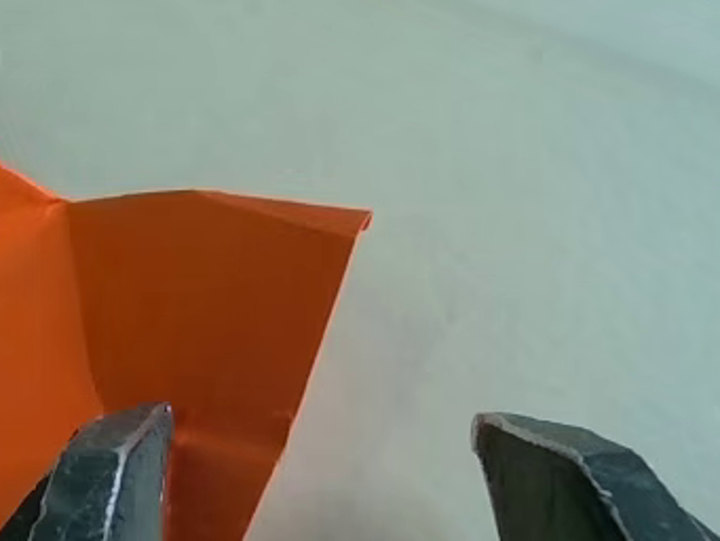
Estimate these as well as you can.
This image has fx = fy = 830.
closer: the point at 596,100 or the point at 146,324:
the point at 146,324
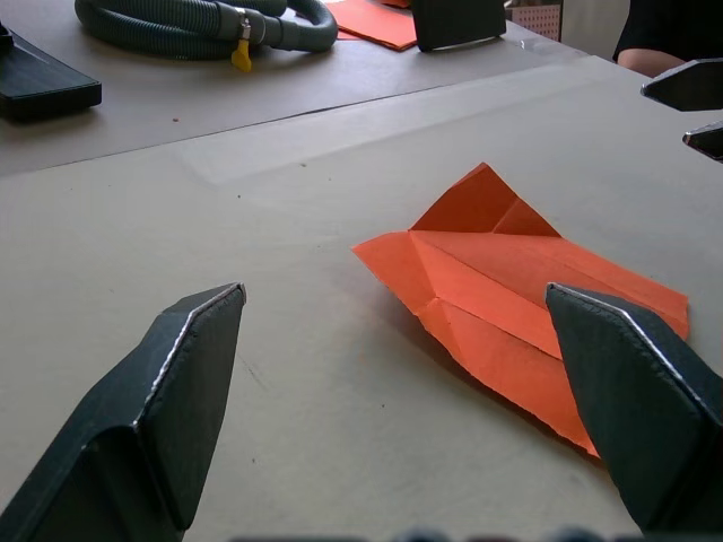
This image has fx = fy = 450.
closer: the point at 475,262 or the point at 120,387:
the point at 120,387
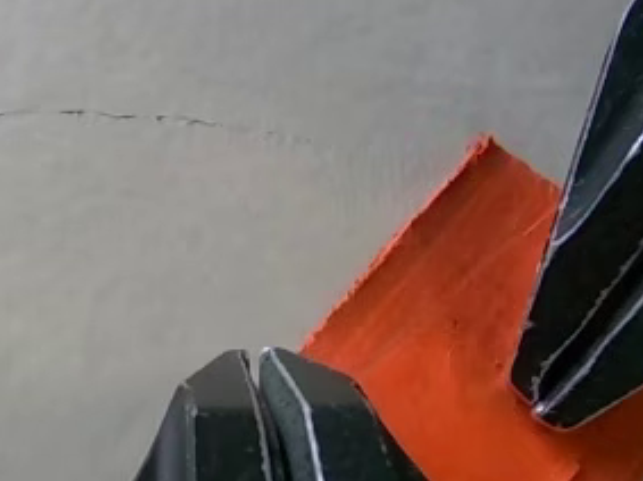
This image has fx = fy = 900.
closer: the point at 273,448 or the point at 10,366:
the point at 273,448
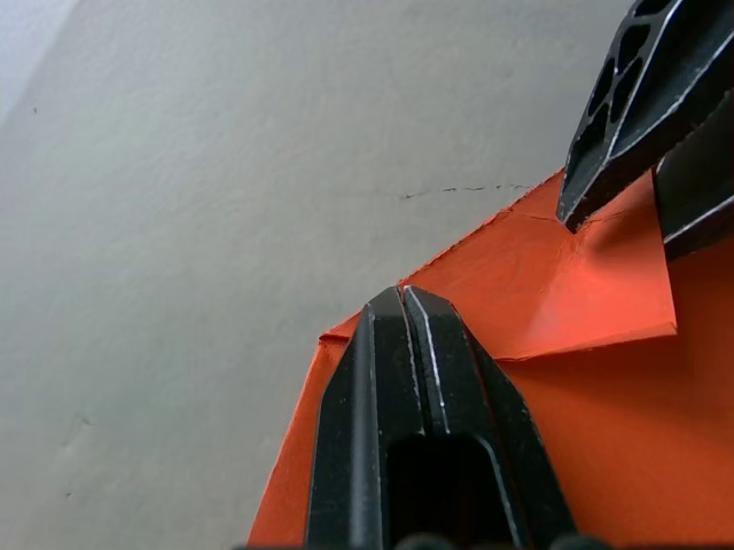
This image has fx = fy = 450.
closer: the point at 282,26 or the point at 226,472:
the point at 226,472
